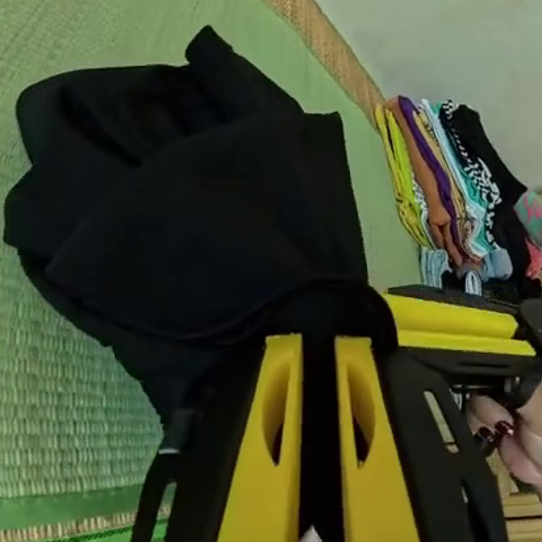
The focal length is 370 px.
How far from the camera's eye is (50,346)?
0.19 meters

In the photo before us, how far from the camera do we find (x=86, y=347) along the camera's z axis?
0.20 m

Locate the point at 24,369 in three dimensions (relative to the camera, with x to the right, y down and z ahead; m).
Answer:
(-0.132, 0.044, 0.168)

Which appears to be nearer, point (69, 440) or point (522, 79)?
point (69, 440)

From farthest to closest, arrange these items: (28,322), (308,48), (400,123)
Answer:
1. (400,123)
2. (308,48)
3. (28,322)

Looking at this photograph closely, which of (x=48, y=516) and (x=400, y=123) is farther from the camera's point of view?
(x=400, y=123)

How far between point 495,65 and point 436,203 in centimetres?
60.9

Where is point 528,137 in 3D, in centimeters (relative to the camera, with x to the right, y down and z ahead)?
(100.7, -59.8, 124.5)

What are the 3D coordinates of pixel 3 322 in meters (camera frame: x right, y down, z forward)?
(-0.143, 0.020, 0.168)

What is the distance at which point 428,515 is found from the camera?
5.6 cm

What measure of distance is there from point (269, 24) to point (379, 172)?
40.6cm

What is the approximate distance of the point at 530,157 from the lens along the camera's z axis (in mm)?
1356

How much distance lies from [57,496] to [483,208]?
0.91 m

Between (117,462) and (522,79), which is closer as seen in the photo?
(117,462)

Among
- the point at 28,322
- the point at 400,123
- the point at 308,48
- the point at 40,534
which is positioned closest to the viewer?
the point at 40,534

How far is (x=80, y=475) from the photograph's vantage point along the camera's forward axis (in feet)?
0.54

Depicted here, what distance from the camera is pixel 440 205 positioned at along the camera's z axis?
32.27 inches

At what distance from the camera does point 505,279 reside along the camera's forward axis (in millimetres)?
1164

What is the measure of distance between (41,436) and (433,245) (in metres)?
0.95

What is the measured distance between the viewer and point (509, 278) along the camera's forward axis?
1.16 metres

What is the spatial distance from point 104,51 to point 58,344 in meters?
0.25

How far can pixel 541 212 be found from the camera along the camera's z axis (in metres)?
1.07

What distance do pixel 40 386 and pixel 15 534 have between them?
3.06 inches
